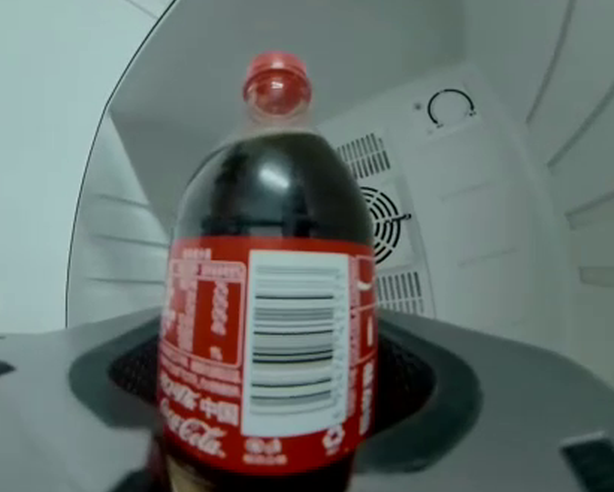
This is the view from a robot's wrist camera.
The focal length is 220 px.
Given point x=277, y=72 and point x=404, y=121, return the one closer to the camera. point x=277, y=72
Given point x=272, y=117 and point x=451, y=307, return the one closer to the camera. point x=272, y=117
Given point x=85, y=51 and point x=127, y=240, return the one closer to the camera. point x=127, y=240
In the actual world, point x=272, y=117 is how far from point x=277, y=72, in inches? about 1.0 in
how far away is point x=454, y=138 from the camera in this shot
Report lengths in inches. about 7.4 in
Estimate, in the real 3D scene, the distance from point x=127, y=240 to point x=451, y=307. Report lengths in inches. about 12.1 in
